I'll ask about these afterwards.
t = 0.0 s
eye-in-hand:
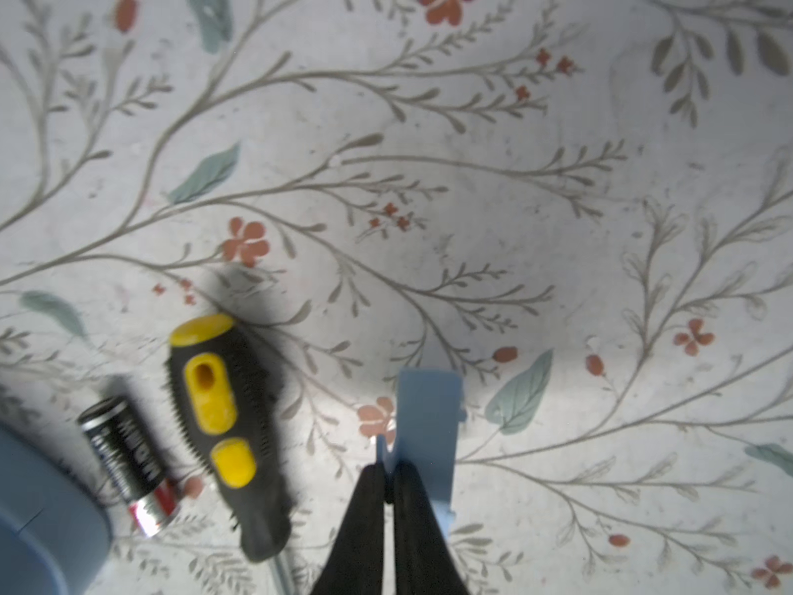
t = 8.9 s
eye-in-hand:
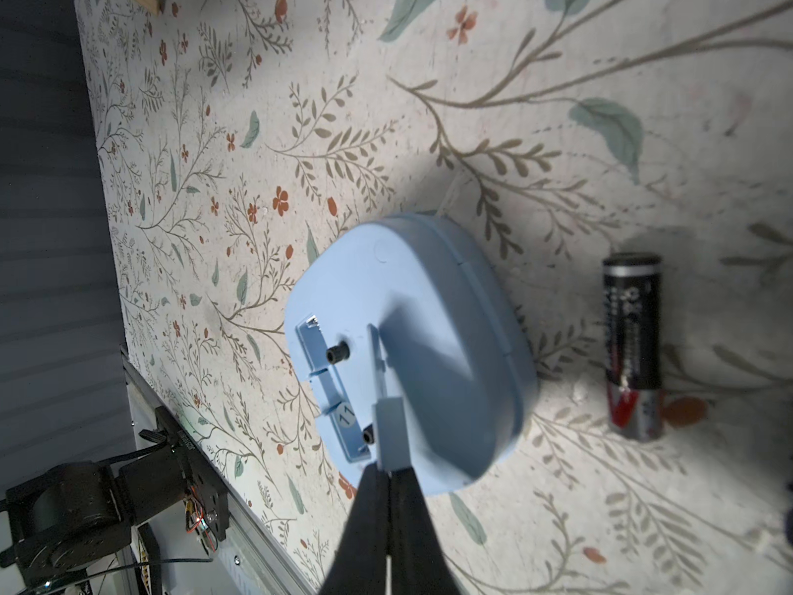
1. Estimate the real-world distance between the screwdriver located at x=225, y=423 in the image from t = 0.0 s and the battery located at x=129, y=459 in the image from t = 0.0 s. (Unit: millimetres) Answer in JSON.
{"result_mm": 52}
